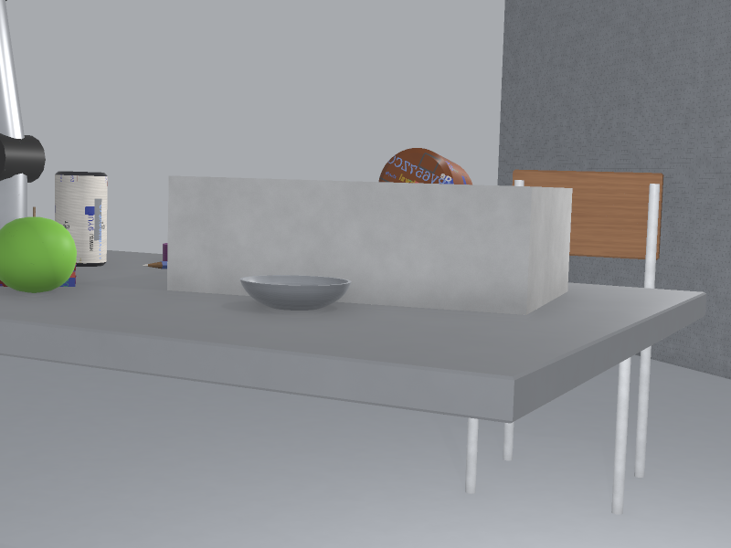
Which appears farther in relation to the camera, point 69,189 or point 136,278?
point 69,189

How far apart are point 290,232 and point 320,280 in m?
0.064

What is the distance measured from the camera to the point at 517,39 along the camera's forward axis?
6287 millimetres

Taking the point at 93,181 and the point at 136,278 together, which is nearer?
the point at 136,278

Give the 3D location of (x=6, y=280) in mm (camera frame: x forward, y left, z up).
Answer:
(1044, 348, -7)

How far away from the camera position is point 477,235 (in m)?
1.019

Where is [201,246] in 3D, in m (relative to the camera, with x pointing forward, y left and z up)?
(1.114, 0.170, 0.029)

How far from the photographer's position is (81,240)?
138.0 cm

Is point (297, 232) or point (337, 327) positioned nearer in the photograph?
point (337, 327)

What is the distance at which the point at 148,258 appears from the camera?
1574 mm

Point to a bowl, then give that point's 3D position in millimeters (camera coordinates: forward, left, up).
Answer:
(295, 293), at (962, 62, -18)

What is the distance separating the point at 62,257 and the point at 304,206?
24.1 cm

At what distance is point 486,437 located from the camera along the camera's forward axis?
3.434 metres

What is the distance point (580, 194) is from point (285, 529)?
126.4 centimetres

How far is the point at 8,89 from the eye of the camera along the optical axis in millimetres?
1470

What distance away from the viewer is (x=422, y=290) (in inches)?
40.95

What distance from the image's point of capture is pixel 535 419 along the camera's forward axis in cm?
372.9

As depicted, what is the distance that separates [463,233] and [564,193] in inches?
8.38
